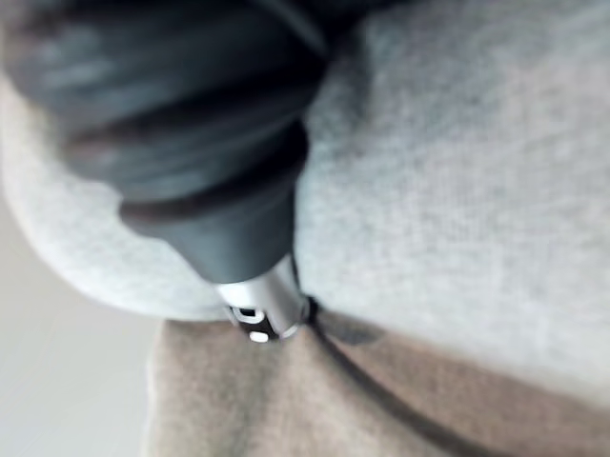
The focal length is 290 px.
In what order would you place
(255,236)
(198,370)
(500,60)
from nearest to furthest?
(500,60), (255,236), (198,370)

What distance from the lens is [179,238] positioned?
0.210 feet

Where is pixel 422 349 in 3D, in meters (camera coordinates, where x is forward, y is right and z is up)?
(0.083, 0.037, -0.032)

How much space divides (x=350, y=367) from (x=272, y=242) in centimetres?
4.5

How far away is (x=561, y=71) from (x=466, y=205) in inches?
1.05

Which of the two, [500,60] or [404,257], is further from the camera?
[404,257]

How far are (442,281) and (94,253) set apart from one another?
9.4 centimetres

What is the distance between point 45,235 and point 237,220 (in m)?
0.062

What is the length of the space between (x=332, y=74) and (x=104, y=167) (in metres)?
0.049

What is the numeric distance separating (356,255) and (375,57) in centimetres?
4.7

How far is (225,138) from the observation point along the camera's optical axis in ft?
0.173

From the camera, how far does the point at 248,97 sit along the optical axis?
0.052m

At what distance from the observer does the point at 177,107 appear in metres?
0.049

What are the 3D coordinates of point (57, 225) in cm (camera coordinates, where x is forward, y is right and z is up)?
(8.1, -6.7, 0.4)

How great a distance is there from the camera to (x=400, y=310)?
0.079 metres

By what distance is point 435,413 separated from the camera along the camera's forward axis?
7.4cm

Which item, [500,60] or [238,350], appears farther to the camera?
[238,350]

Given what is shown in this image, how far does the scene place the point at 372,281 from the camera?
80 millimetres

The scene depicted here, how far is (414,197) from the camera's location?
67mm

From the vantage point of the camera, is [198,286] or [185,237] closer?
[185,237]

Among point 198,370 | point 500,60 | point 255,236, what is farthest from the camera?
point 198,370

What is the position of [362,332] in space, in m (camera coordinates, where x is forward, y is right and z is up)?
(0.089, 0.021, -0.029)

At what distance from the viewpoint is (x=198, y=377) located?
0.296 ft
